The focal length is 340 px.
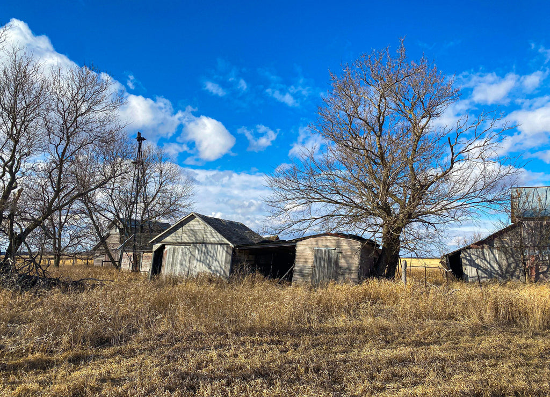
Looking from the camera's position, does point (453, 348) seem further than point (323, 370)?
Yes

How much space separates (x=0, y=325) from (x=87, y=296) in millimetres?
2044

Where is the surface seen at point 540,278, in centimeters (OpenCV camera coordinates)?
(1441, 433, 1856)

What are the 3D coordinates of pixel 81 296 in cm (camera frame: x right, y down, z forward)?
(-464, 236, 820)

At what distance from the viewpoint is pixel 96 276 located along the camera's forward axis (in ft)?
61.2

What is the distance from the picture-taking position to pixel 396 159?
50.2ft

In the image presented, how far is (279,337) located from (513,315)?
5.68 meters

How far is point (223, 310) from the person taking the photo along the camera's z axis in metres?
7.93

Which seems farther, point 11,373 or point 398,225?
point 398,225

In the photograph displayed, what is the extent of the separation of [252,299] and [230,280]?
840 centimetres

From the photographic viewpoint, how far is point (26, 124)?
12711mm

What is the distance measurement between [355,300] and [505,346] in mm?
3862

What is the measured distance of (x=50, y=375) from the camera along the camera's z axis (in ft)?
14.8

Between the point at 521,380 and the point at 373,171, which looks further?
the point at 373,171

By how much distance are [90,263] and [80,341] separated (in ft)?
118

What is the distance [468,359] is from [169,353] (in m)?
4.54

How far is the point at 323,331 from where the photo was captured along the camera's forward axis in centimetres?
679

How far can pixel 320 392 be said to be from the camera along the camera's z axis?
3.95 m

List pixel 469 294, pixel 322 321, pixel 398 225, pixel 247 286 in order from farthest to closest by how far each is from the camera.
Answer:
pixel 398 225
pixel 247 286
pixel 469 294
pixel 322 321

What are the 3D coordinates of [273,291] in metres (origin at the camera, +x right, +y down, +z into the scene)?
(-0.04, 2.71, 9.94)

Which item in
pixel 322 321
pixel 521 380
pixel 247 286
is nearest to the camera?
pixel 521 380

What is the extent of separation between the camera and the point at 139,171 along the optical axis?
88.3 ft

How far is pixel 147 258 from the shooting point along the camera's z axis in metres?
28.8
